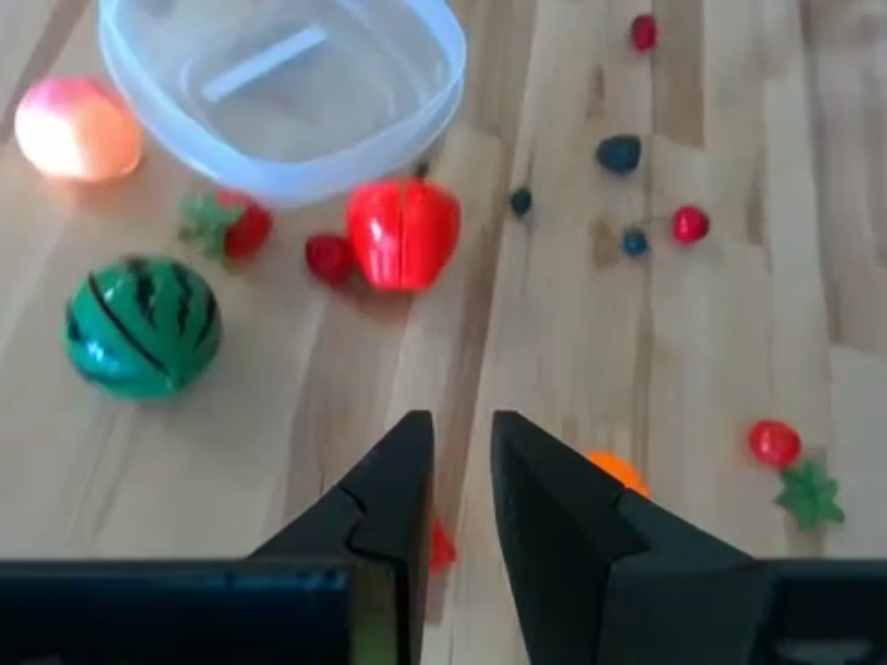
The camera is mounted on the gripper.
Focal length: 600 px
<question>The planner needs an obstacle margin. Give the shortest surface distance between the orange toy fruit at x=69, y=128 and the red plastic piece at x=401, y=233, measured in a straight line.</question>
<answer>about 105 millimeters</answer>
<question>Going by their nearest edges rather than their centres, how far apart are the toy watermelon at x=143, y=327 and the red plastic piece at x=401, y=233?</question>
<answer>about 71 millimeters</answer>
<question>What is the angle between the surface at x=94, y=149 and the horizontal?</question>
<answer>about 56°</answer>
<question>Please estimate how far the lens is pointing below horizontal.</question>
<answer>about 64°</answer>
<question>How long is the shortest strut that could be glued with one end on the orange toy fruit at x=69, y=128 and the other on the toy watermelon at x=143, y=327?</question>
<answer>about 69 millimeters</answer>
